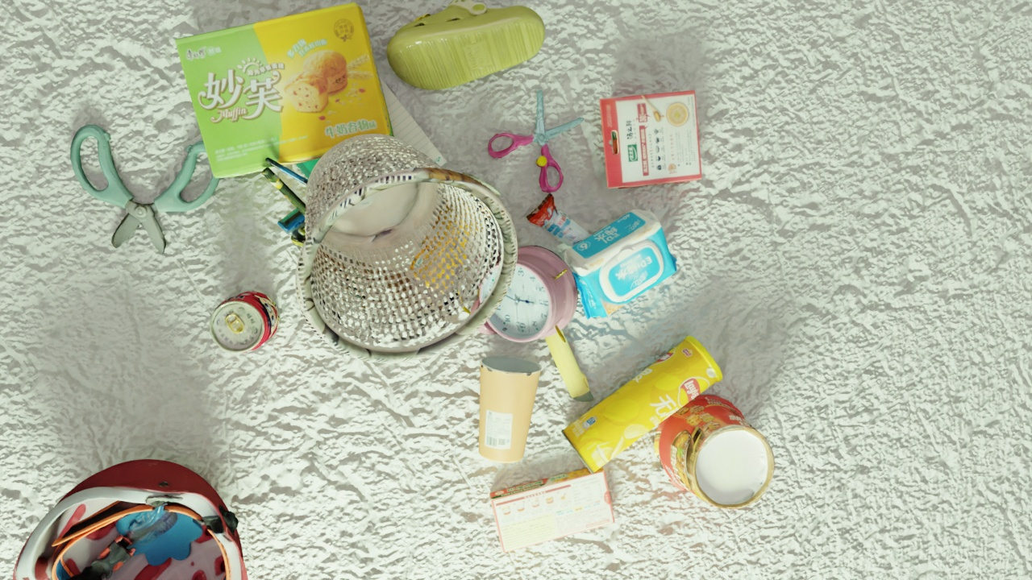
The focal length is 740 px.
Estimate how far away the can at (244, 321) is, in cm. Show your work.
Edge pixels: (210, 322), (278, 322)
True size ~ 8.1 cm
Size in pixels = 278 - 210 = 68 px
Depth = focal length * true size / size in pixels = 740 * 8.1 / 68 = 88.1 cm
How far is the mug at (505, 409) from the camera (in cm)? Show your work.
Edge pixels: (513, 357), (492, 460)
True size ~ 13.5 cm
Size in pixels = sqrt((513 - 492)**2 + (460 - 357)**2) = 105 px
Depth = focal length * true size / size in pixels = 740 * 13.5 / 105 = 95.1 cm
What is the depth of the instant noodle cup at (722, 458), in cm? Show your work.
Edge pixels: (674, 412), (756, 500)
True size ~ 15.7 cm
Size in pixels = sqrt((756 - 674)**2 + (500 - 412)**2) = 120 px
Depth = focal length * true size / size in pixels = 740 * 15.7 / 120 = 96.8 cm
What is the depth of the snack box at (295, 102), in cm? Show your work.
Edge pixels: (194, 110), (376, 67)
True size ~ 21.6 cm
Size in pixels = sqrt((376 - 194)**2 + (110 - 67)**2) = 187 px
Depth = focal length * true size / size in pixels = 740 * 21.6 / 187 = 85.5 cm
